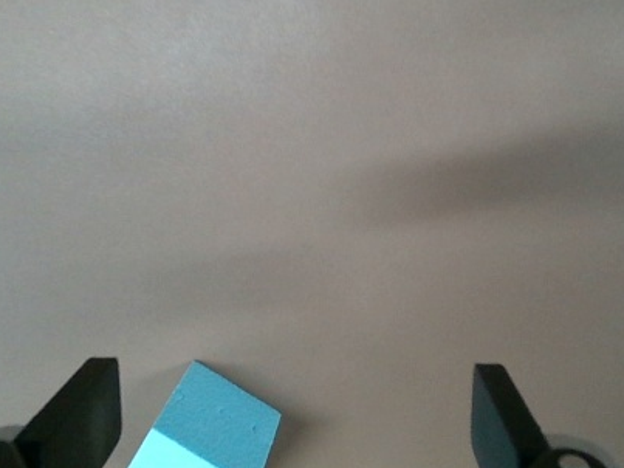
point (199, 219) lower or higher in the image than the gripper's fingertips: higher
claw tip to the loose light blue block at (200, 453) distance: 15 cm
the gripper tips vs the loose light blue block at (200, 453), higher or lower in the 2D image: higher
